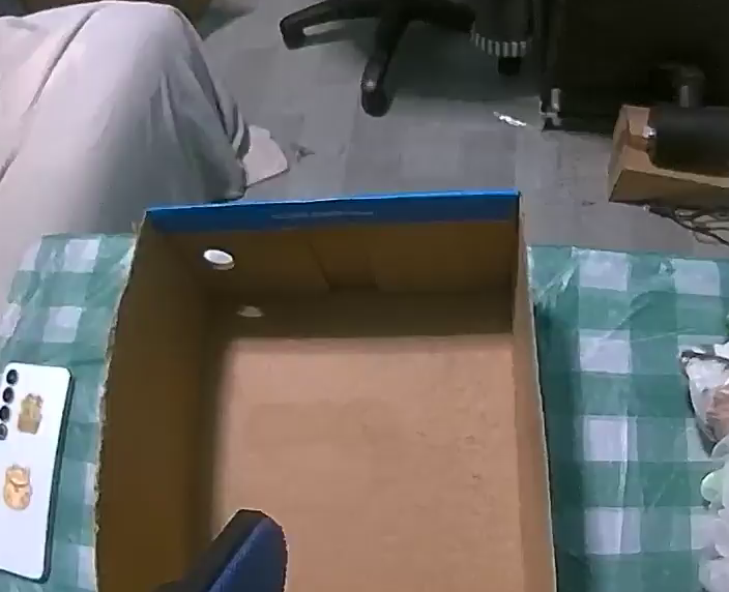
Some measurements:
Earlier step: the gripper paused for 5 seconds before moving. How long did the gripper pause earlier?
The gripper paused for 5 seconds.

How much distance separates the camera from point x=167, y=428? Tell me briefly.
That's 385 millimeters.

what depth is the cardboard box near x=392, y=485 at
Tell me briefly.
Around 387 millimeters.

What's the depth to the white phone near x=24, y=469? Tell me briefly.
Approximately 429 millimeters.

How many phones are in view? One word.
One

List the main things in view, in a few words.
Open cardboard box, phone, checked cloth, chair base

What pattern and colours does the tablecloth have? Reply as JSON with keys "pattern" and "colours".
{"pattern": "checked", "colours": ["green", "white"]}

